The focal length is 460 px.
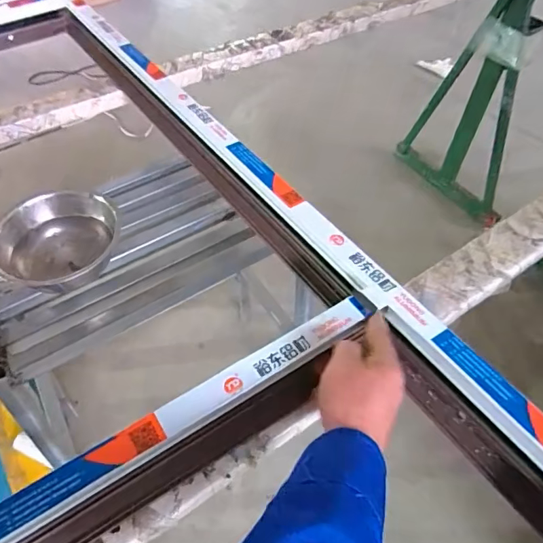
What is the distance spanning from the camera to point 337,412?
1.214ft

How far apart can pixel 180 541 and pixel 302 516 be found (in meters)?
0.97

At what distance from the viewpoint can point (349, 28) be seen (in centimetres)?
109.9

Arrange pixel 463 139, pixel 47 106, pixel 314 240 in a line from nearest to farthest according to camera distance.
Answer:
1. pixel 314 240
2. pixel 47 106
3. pixel 463 139

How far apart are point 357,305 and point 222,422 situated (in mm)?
181

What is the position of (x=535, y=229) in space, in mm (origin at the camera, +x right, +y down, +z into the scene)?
(359, -58, 659)

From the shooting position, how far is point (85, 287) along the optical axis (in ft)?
2.30

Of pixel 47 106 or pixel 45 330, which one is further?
pixel 47 106

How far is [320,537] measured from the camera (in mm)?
283

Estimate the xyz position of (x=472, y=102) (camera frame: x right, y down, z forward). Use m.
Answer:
(0.705, -0.600, 1.700)

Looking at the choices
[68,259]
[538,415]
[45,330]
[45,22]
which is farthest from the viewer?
[45,22]

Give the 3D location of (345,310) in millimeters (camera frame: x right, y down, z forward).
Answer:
(75, 40, 480)

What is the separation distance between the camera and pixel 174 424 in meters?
0.40

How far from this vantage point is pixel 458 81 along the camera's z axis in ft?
5.53

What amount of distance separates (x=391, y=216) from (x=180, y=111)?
1398 millimetres

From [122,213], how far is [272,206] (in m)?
0.32

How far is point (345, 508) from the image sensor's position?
0.30 metres

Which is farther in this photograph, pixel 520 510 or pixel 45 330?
pixel 45 330

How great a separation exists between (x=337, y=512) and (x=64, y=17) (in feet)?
3.74

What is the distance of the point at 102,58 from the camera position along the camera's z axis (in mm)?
925

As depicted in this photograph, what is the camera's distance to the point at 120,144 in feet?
6.90

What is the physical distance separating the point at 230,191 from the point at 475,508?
3.303 ft

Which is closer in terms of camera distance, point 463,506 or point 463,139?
point 463,506
